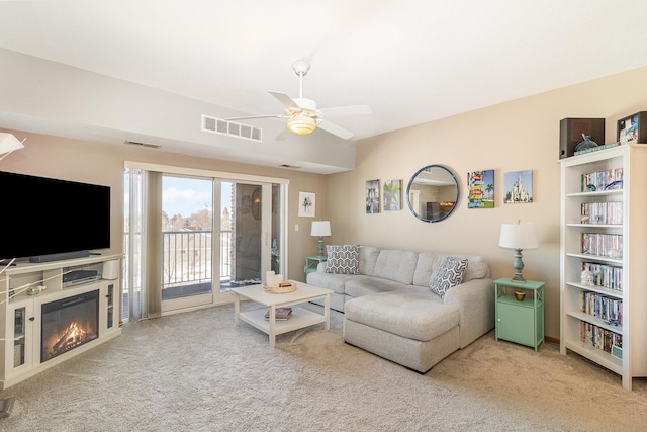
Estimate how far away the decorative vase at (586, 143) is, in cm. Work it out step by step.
Opposite edges: (576, 145), (598, 145)
Actual span ≈ 20.8 cm
Span in the image = 598 − 576 = 22 px
Focal length ≈ 310 px
Depth = focal length × actual span / span in the image = 310 × 20.8 / 22 = 293.1 cm
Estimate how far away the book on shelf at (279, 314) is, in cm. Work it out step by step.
Opposite edges: (265, 313), (292, 313)
Actual span ≈ 30.2 cm
Span in the image = 292 − 265 = 27 px
Depth = focal length × actual span / span in the image = 310 × 30.2 / 27 = 346.7 cm
